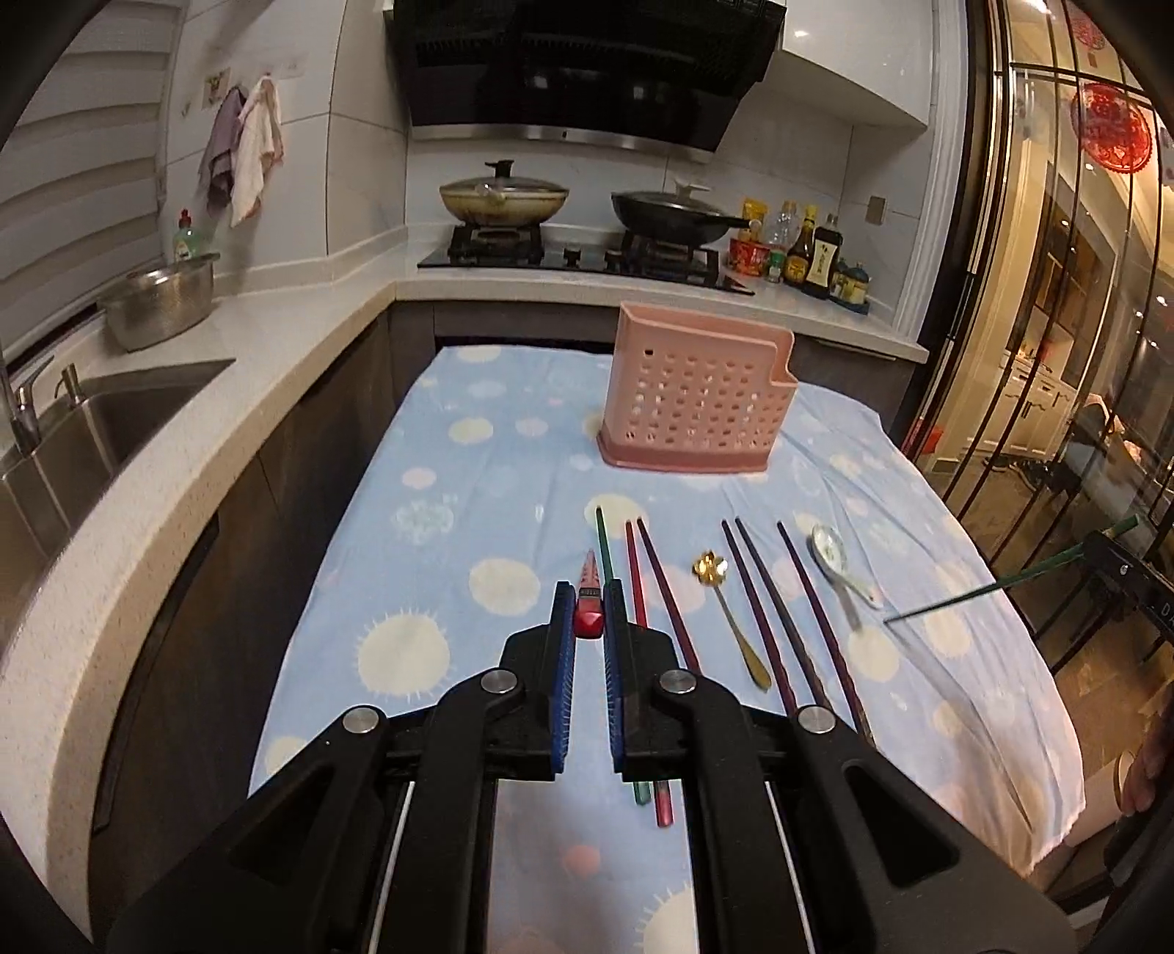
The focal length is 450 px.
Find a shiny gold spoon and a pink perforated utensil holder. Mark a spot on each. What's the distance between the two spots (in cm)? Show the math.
Shiny gold spoon: at (711, 568), depth ~ 32.9 cm
Pink perforated utensil holder: at (698, 389), depth ~ 39.1 cm
Offset across the image ~ 14.8 cm
Depth offset = 39.1 - 32.9 = 6.2 cm
Total distance = sqrt(offset across the image**2 + depth offset**2) = sqrt(14.8**2 + 6.2**2) = 16.0 cm
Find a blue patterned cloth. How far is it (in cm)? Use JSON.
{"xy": [470, 511], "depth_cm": 35.8}
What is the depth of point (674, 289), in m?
0.86
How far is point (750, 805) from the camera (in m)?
0.04
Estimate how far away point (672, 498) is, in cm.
40.6
